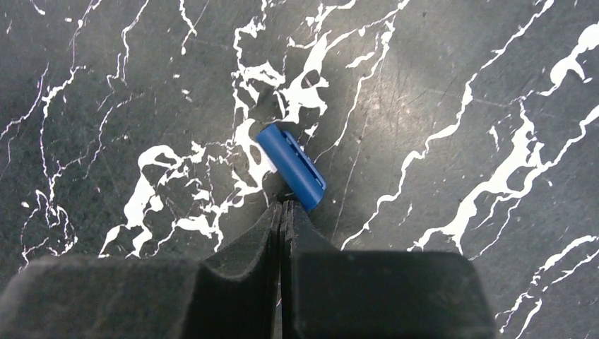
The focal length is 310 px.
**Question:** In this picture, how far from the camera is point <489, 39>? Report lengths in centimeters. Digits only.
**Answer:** 12.5

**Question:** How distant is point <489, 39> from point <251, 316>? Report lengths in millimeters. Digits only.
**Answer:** 138

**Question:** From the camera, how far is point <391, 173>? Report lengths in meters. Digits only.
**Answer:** 0.144

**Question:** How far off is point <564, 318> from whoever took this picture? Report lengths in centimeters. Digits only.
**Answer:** 15.8

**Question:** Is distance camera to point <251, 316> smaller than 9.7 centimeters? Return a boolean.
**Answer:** true

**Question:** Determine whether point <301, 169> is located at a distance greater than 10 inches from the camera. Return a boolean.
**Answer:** false

